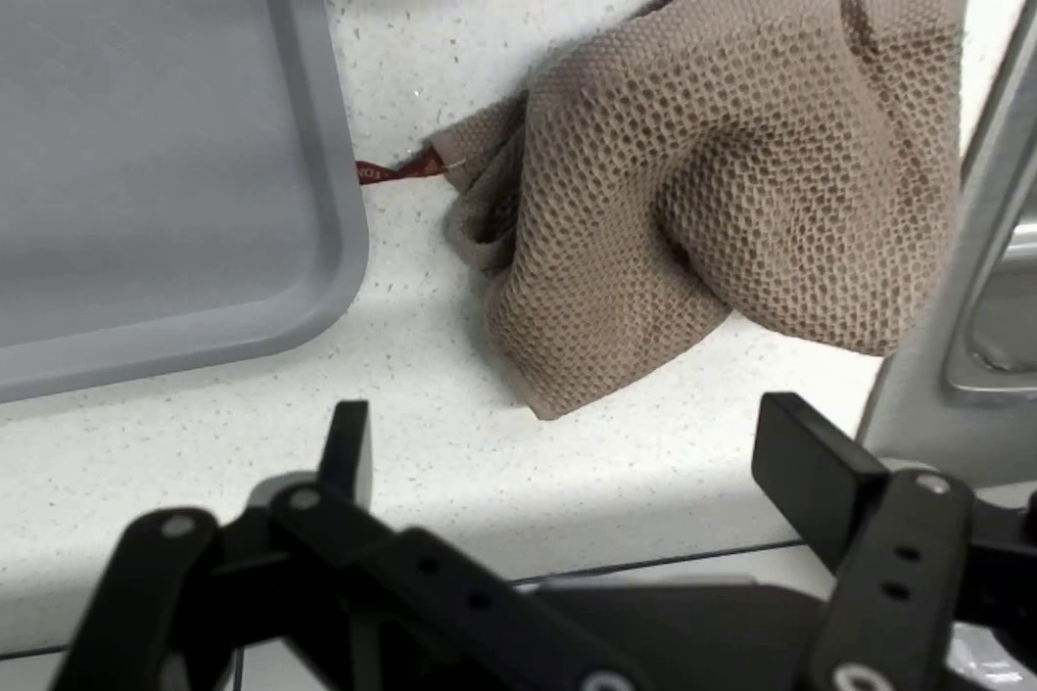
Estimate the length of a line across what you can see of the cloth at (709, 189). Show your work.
Real size ≈ 20.8 cm
Endpoints: (465, 236), (957, 142)
Size in pixels = √((957 − 465)² + (236 − 142)²) = 501 px
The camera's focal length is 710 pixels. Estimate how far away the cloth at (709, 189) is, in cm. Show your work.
Distance from the camera = focal length × real size ÷ size in pixels = 710 × 20.8 ÷ 501 = 29.5 cm
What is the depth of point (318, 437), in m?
0.385
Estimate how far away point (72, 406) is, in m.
0.352
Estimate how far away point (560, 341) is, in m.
0.316
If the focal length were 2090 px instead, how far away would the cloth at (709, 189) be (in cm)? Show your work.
Distance from the camera = focal length × real size ÷ size in pixels = 2090 × 20.8 ÷ 501 = 86.8 cm
